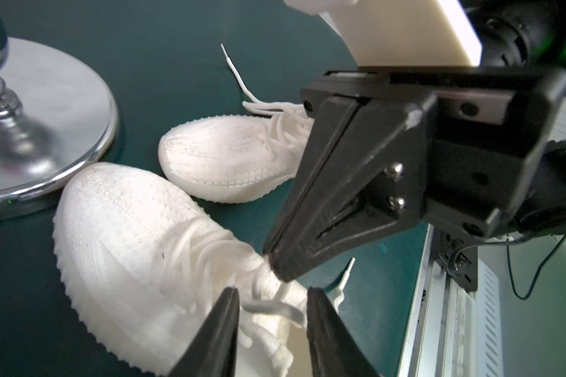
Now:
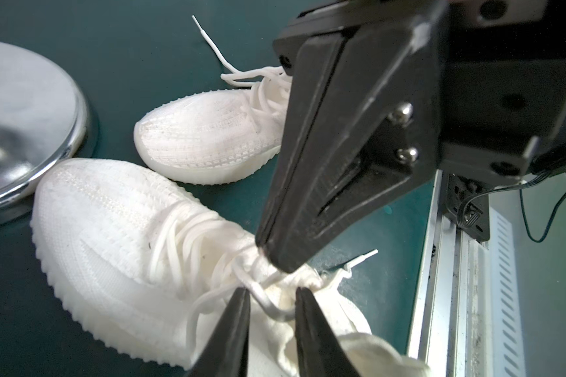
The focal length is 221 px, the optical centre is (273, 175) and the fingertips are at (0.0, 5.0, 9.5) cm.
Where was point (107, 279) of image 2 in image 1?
[119, 283]
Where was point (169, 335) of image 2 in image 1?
[171, 346]
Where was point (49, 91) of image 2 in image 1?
[87, 96]
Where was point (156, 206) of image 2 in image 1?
[173, 218]
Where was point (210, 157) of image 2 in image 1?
[227, 178]
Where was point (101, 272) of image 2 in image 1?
[114, 275]
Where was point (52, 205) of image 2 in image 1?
[77, 205]
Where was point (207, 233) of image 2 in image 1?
[222, 251]
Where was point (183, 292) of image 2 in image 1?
[192, 306]
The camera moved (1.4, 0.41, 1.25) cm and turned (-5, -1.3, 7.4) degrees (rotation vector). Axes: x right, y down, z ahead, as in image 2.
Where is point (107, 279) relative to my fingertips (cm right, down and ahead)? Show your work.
Match in image 1: (119, 283)
Lens distortion: small
With the camera's turn undone = (119, 283) rotated by (5, 1.3, -7.4) degrees = (145, 276)
Disparity in x = 145 − 107 = 38 px
Pixels from centre = 145 − 273 = -128 px
Depth = (focal length × move right − pixels from centre × move ahead) ÷ disparity = (221 × 1.4 − (-128) × 1.25) ÷ 38 = (309.4 − (-160)) ÷ 38 = 469.4 ÷ 38 = 12.4 cm
Right of the camera ≈ -9.4 cm
Down from the camera ≈ 5.4 cm
From the fingertips = (right, down, depth) − fingertips = (-9.4, 5.4, 12.4) − (0.0, 5.0, 9.5) = (-9.4, 0.4, 2.9) cm
Between the fingers? no
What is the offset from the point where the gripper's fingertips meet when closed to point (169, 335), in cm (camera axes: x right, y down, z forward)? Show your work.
Match in image 1: (171, 346)
Lens distortion: small
With the camera's turn undone = (171, 346) rotated by (5, 1.3, -7.4) degrees = (203, 326)
Disparity in x = 203 − 169 = 34 px
Pixels from centre = 203 − 273 = -70 px
Depth = (focal length × move right − pixels from centre × move ahead) ÷ disparity = (221 × 1.4 − (-70) × 1.25) ÷ 34 = (309.4 − (-87.5)) ÷ 34 = 396.9 ÷ 34 = 11.7 cm
Right of the camera ≈ -5.5 cm
Down from the camera ≈ 8.0 cm
From the fingertips = (right, down, depth) − fingertips = (-5.5, 8.0, 11.7) − (0.0, 5.0, 9.5) = (-5.5, 3.0, 2.2) cm
Between the fingers? no
